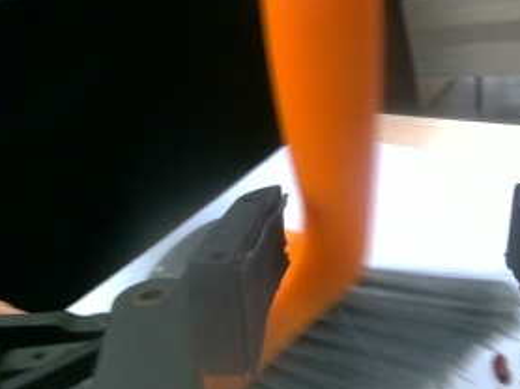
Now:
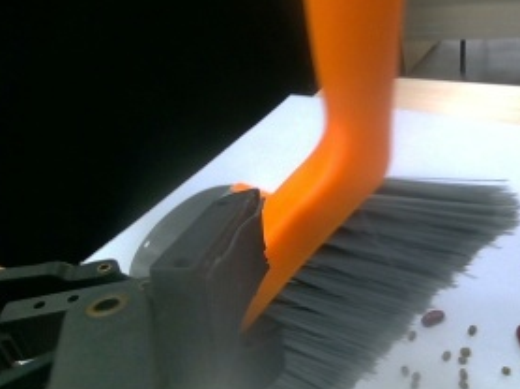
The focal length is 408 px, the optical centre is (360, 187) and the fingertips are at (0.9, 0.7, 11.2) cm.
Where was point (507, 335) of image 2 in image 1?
[483, 365]
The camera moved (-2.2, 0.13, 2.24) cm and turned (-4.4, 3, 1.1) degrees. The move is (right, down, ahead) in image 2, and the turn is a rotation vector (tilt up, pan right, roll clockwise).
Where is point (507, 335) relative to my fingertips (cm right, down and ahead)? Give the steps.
Same point in image 1: (483, 365)
Lens distortion: small
Corrected for the turn = (483, 365) rotated by (4.4, -3, -1.1) degrees = (460, 325)
Parallax in x = 460 - 507 = -47 px
Pixels from centre = 460 - 360 = 100 px
Depth = (focal length * move right - pixels from centre * move ahead) / parallax = (408 * (-2.2) - 100 * 2.24) / (-47) = (-897.6 - 224) / (-47) = -1121.6 / (-47) = 23.9 cm
Right of the camera = (x - centre x) * depth / focal length = (507 - 360) * 23.9 / 408 = 8.6 cm
Down from the camera = (y - centre y) * depth / focal length = (335 - 187) * 23.9 / 408 = 8.7 cm
Offset = (right, down, depth) - fingertips = (8.6, 8.7, 23.9) - (0.9, 0.7, 11.2) = (7.7, 8.0, 12.7) cm
If I closed now, would that point be between the fingertips? no
